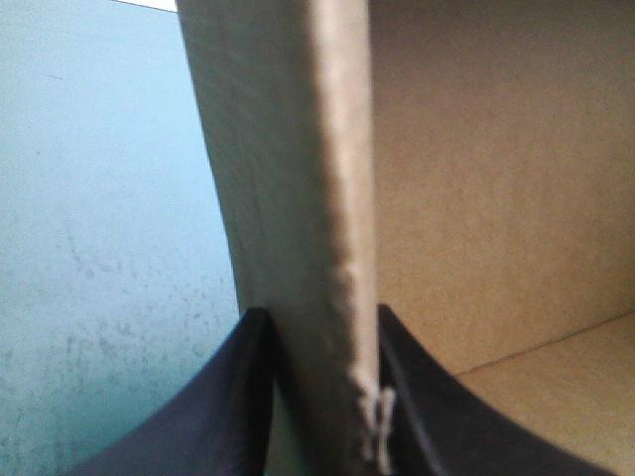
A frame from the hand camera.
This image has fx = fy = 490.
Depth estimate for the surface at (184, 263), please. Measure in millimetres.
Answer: around 376 mm
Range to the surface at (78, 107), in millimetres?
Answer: around 402 mm
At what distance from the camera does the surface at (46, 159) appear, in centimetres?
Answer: around 36.7 cm
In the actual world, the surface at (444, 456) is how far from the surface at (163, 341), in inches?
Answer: around 12.1 in
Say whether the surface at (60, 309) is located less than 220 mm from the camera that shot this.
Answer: no
